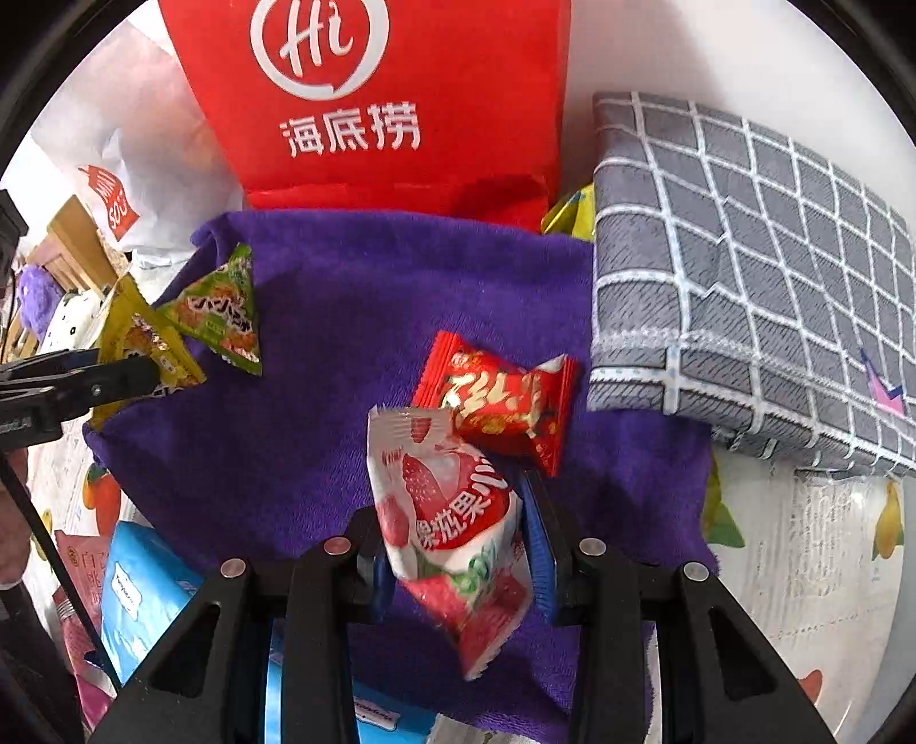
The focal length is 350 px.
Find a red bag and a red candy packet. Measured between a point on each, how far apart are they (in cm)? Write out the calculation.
Red bag: at (390, 103), depth ≈ 12.7 cm
Red candy packet: at (504, 407), depth ≈ 13.7 cm
Difference in the image plane ≈ 15.5 cm
Depth difference = 13.7 − 12.7 = 1.0 cm
Straight-line distance = √(difference in the image plane² + depth difference²) = √(15.5² + 1.0²) = 15.5 cm
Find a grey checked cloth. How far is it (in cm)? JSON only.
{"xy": [745, 275], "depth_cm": 12.3}
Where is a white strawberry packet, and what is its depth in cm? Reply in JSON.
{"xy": [453, 515], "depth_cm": 8.7}
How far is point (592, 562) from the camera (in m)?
0.07
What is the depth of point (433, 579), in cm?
7.6
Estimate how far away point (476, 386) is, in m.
0.14
